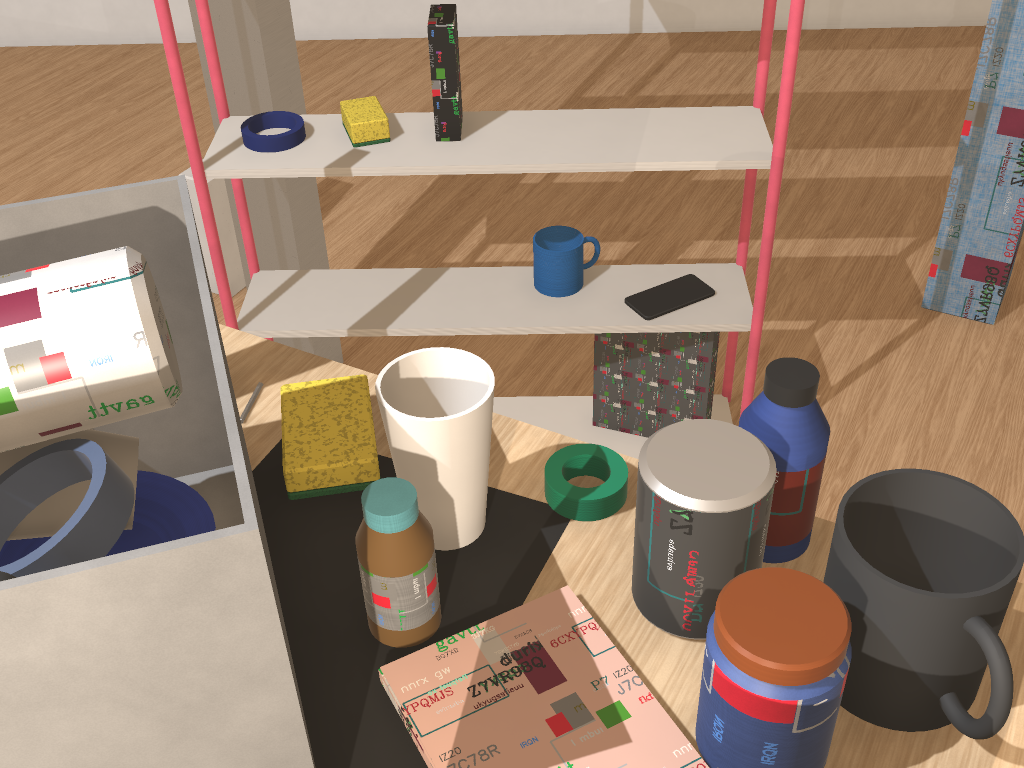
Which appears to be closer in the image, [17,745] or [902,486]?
[17,745]

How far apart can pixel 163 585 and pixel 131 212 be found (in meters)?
0.295

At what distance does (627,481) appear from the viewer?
2.451 ft

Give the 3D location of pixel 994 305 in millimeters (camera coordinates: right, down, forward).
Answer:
(1009, -164, 2409)

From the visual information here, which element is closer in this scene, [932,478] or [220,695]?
[220,695]

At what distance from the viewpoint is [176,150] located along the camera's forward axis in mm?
3192

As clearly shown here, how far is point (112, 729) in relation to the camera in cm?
47.4

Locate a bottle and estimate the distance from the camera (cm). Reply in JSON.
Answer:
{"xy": [397, 565], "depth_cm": 62.3}

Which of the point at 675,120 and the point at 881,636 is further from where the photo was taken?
the point at 675,120

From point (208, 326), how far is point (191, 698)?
0.556 feet

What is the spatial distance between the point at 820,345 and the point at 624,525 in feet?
5.797

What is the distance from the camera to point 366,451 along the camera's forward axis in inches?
29.92

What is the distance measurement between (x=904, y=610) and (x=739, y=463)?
0.369 feet

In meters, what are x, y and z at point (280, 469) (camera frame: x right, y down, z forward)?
(-0.158, 0.058, 0.788)

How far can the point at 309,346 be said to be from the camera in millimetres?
2282

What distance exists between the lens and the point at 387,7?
3.724 m

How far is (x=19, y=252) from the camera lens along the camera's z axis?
652mm

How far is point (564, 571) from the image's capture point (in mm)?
708
